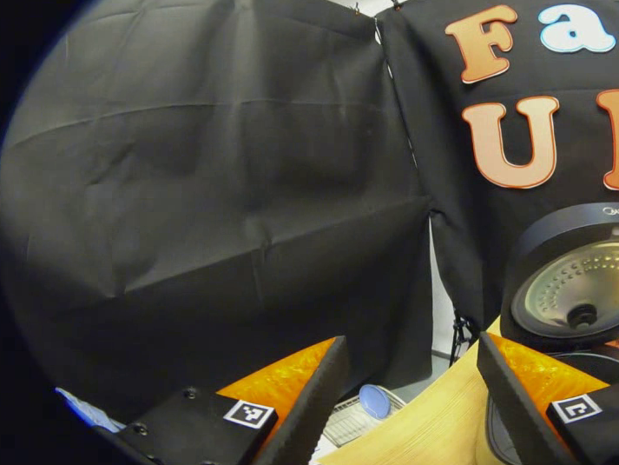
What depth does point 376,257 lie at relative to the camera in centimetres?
86.7

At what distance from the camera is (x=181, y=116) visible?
0.55 metres

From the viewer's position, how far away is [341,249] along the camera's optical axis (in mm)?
774

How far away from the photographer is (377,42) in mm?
912

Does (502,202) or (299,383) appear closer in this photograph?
(299,383)

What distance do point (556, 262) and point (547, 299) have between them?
73mm

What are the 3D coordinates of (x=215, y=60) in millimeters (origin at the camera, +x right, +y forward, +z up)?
(-299, 576, 487)

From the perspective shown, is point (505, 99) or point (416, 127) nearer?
point (505, 99)

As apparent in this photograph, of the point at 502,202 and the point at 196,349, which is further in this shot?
the point at 502,202

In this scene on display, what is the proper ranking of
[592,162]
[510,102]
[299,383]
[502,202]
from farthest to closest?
[502,202]
[510,102]
[592,162]
[299,383]

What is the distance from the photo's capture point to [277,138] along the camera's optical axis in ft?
2.26

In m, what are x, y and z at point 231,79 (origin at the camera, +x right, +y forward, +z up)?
(-0.242, 0.607, 0.429)

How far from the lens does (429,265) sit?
41.21 inches

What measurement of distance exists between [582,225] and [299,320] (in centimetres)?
68.6

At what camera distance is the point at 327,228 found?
0.75m

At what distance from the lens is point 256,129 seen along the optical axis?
656 millimetres

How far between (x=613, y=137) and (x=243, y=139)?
3.065ft

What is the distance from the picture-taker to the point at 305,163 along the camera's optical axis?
735 millimetres

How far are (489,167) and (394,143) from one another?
37.0 cm

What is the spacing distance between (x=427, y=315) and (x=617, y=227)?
108.0cm

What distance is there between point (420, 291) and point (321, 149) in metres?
0.74

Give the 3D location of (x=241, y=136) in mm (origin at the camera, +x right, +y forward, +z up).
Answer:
(-181, 634, 256)

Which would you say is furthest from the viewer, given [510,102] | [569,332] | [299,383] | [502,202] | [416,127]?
[416,127]
